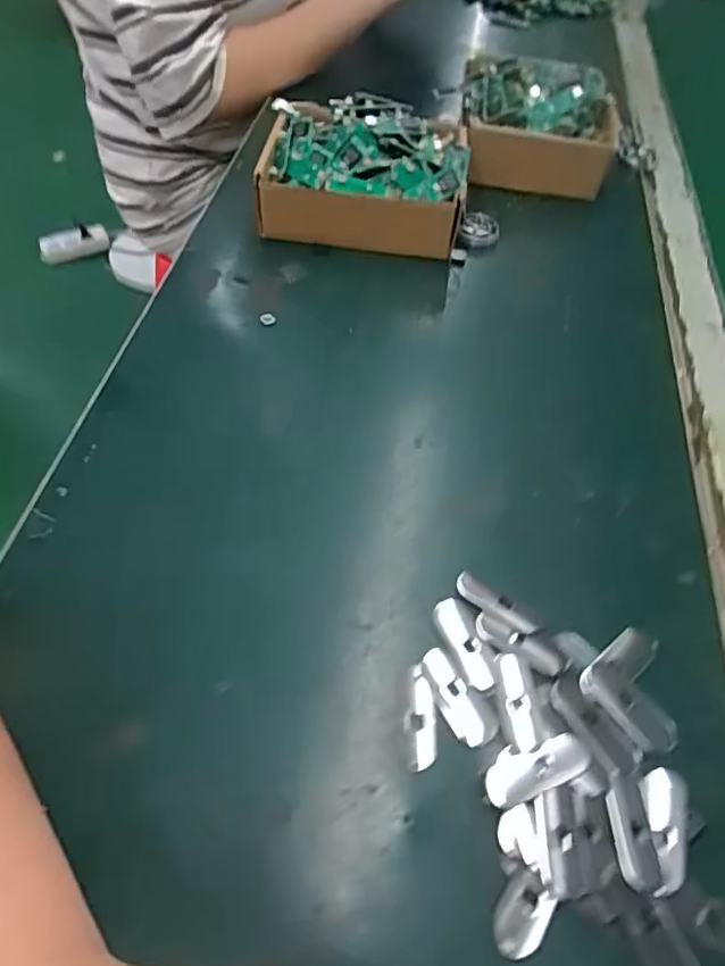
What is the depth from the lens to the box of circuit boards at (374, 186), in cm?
55.0
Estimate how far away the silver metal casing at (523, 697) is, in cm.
31.6
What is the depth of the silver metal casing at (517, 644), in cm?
33.4
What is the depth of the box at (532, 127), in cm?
62.6
